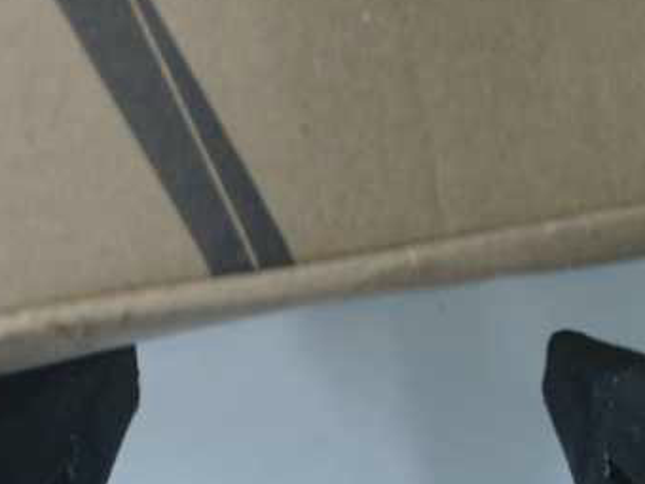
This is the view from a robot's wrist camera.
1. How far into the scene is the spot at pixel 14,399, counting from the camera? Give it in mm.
Roughly 119 mm.
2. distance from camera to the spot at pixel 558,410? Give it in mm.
Roughly 149 mm from the viewpoint.
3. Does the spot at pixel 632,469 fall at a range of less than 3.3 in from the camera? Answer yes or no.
no
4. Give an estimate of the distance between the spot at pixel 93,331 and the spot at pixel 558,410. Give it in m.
Around 0.064 m, point to point.
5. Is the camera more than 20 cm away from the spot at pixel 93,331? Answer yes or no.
no
